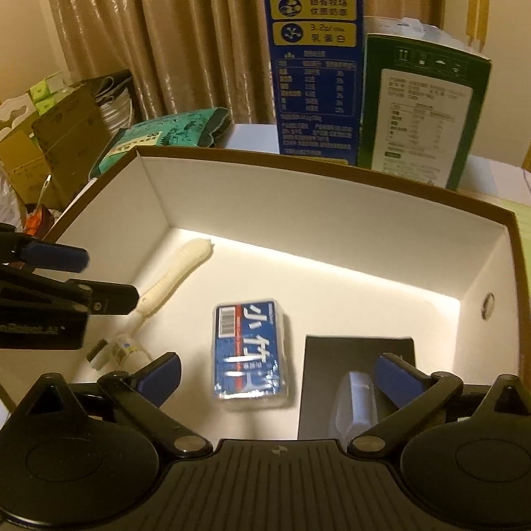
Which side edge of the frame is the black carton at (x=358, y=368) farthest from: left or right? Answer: left
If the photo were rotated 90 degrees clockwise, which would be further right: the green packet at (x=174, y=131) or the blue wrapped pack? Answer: the green packet
